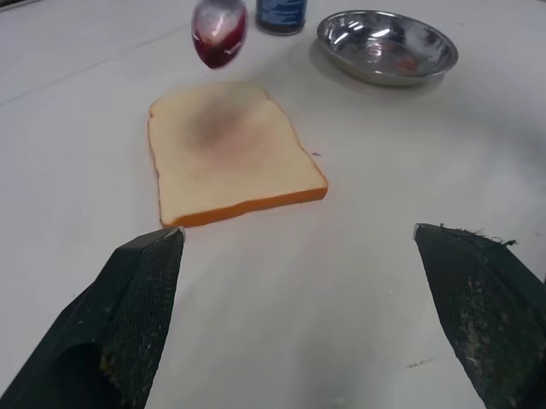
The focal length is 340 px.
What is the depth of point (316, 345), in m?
0.163
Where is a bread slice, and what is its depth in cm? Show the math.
Location: (228, 152)
Edges: (153, 165), (295, 134)
Span in pixels = sqrt((295 - 153)^2 + (165 - 134)^2) = 145 px
True span ≈ 10.1 cm
Depth = focal length * true span / span in pixels = 340 * 10.1 / 145 = 23.7 cm
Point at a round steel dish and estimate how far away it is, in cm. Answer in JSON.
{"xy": [389, 47], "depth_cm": 36.2}
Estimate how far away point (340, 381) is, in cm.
15.4
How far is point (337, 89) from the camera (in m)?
0.308
